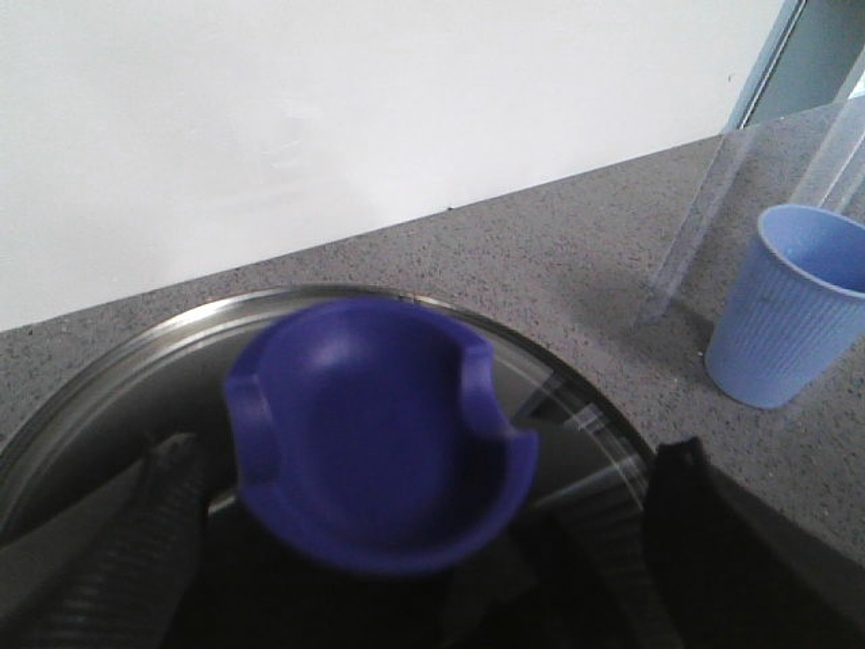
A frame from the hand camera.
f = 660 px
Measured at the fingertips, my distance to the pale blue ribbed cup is 12.1 inches.
